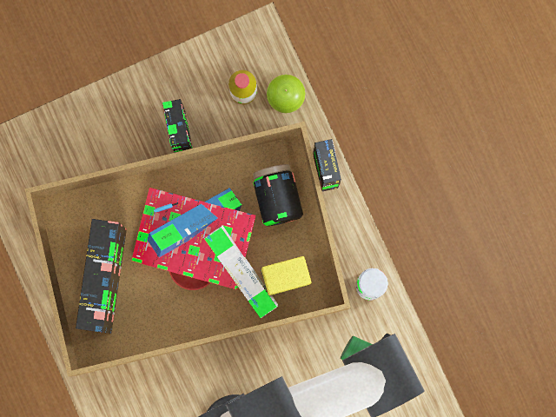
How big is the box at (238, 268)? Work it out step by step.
Actual size ≈ 20.4 cm
Edge pixels: (213, 231), (269, 311)
Apparent size = √((269 - 213)² + (311 - 231)²) = 98 px
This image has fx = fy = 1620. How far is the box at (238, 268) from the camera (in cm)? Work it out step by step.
Distance = focal length × actual size / apparent size = 1620 × 20.4 / 98 = 337.2 cm
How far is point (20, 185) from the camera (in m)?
3.503
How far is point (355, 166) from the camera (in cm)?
439.6
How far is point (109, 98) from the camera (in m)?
3.521
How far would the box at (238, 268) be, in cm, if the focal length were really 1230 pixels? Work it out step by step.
Distance = focal length × actual size / apparent size = 1230 × 20.4 / 98 = 256.0 cm
